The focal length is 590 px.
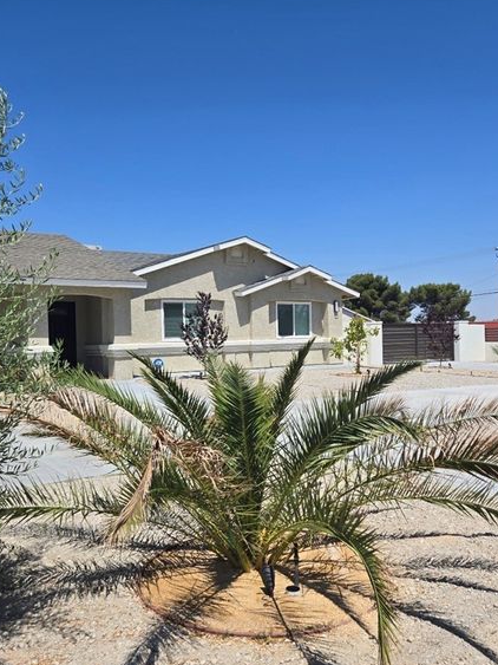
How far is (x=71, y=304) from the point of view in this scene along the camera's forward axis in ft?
67.2

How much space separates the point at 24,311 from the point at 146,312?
661 inches

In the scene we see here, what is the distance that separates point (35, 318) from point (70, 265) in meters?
15.2

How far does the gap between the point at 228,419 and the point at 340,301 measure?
21.4 meters

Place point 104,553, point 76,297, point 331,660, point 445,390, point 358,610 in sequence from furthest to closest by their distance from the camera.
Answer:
point 76,297 > point 445,390 > point 104,553 > point 358,610 > point 331,660

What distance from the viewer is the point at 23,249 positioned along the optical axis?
18201mm

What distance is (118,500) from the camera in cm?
474

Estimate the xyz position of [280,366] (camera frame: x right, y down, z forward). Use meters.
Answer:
(1.25, 1.37, 23.41)

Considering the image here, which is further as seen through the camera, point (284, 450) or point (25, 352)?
point (284, 450)

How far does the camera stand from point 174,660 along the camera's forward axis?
11.7 ft

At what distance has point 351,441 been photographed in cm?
428

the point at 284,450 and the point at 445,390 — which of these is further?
the point at 445,390

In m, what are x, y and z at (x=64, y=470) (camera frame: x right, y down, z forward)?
(-2.67, 2.00, 8.41)

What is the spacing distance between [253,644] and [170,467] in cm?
126

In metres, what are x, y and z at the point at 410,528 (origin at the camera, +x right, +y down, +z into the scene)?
(1.69, 2.06, 6.13)

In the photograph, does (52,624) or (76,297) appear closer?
(52,624)

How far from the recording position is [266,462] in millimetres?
4462

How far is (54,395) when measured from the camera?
4.26m

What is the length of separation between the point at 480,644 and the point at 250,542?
1.72 meters

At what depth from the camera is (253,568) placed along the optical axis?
4.67m

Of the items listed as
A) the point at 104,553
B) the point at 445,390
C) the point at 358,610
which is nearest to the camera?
the point at 358,610

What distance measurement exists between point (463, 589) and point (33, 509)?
3427mm

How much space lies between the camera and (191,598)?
434 cm
